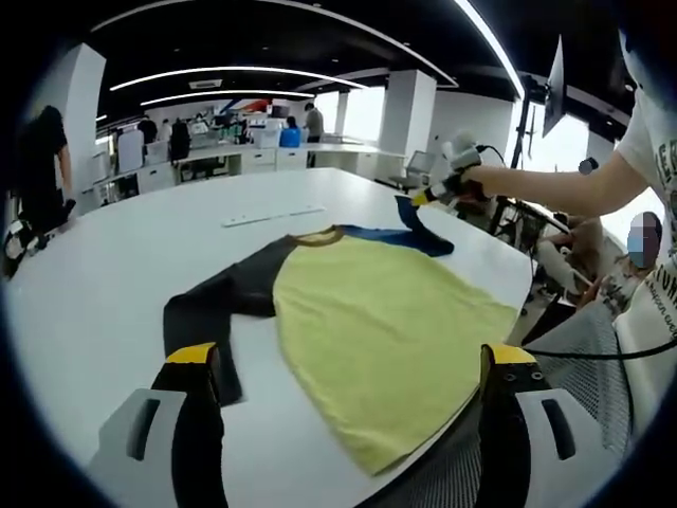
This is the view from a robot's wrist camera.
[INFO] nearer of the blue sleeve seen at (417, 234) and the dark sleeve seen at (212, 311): dark sleeve
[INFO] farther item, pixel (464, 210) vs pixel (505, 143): pixel (505, 143)
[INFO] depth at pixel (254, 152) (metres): 2.08
